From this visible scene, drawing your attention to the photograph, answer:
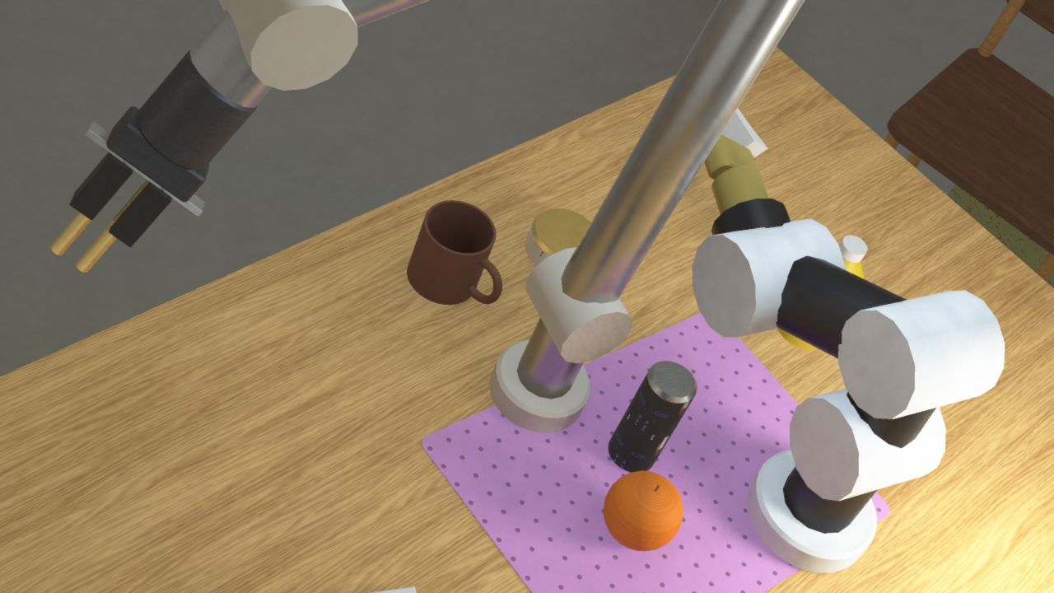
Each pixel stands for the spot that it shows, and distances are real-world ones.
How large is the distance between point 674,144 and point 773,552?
48.7 centimetres

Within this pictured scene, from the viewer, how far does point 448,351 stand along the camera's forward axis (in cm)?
170.2

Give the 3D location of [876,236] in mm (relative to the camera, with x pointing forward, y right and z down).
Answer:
(2034, 452, -77)

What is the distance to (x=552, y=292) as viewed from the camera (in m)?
1.558

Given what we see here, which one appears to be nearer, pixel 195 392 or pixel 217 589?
pixel 217 589

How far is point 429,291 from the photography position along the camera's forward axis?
173.1 centimetres

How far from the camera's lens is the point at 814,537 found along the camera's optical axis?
1632 mm

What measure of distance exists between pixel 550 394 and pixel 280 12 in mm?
678

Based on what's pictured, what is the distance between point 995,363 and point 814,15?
8.811 feet

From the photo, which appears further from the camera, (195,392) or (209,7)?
(209,7)

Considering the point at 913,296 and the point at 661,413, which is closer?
the point at 661,413

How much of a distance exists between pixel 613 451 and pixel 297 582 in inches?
14.71

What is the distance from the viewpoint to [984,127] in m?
3.106

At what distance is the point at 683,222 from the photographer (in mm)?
1945

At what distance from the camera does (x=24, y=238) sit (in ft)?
9.296

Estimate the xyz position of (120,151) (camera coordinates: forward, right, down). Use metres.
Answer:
(1.147, -0.296, -0.106)

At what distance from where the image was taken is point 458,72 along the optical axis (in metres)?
3.478
